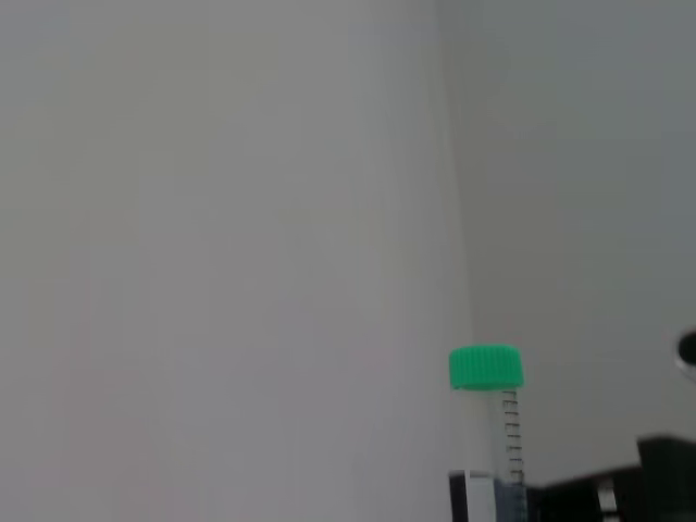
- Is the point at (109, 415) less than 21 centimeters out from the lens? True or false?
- False.
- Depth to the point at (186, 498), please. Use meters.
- 0.389 meters.
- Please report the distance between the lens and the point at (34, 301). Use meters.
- 0.344 meters.
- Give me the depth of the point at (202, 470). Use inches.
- 15.9 inches.
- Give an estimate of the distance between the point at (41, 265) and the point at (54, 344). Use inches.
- 1.6 inches.
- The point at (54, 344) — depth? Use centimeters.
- 34.8 centimeters.
